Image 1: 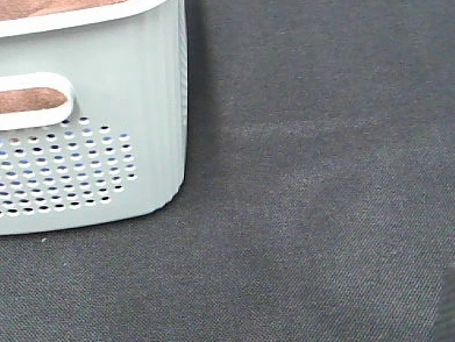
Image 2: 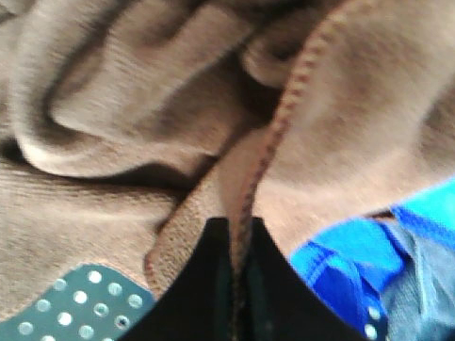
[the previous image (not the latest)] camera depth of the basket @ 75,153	34.1 centimetres
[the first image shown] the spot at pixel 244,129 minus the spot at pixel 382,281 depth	8.6 centimetres
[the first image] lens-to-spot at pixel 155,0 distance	27.4 centimetres
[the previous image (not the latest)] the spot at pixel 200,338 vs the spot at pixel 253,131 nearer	the spot at pixel 200,338
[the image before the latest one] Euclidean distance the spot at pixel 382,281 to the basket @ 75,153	22.0 centimetres
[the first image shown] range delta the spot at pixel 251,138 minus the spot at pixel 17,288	8.8 centimetres
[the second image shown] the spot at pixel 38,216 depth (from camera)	15.2 centimetres
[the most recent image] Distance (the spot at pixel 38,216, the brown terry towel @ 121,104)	5.7 centimetres
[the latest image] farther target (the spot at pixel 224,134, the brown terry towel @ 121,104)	the spot at pixel 224,134
